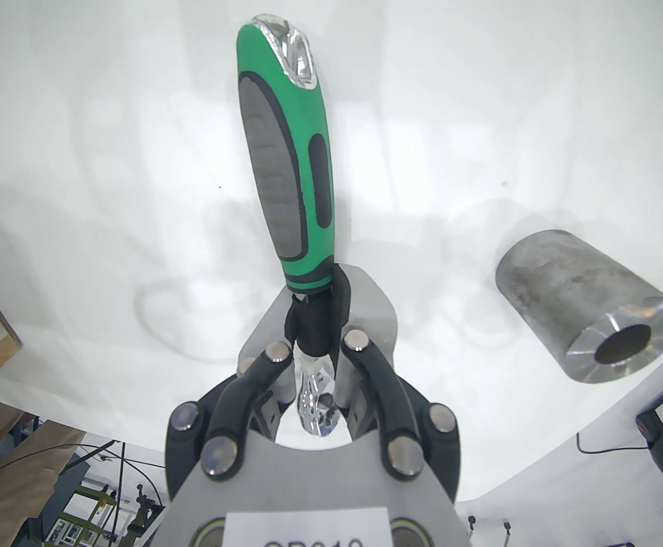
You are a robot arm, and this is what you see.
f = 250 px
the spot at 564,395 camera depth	164 mm.
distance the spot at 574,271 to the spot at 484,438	184 mm.
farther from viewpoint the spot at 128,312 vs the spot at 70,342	The spot at 70,342.
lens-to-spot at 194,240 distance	125 mm.
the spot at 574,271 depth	87 mm.
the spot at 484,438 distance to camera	201 mm.
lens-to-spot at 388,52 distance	79 mm.
